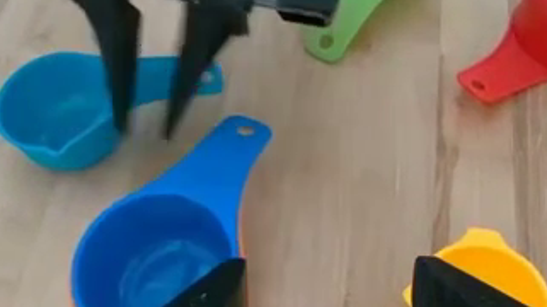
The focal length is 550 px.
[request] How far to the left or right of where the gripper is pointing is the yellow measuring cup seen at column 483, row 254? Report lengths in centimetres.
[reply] 9.3 to the right
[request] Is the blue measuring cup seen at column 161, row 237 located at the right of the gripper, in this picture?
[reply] No
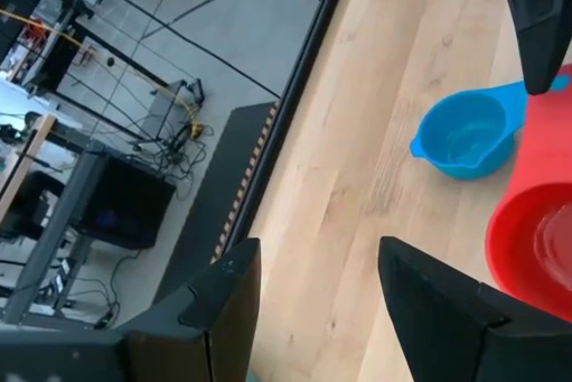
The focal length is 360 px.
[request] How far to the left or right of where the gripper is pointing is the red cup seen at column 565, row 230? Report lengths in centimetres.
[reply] 14.3 to the right
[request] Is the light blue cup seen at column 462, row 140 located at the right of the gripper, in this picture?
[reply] Yes
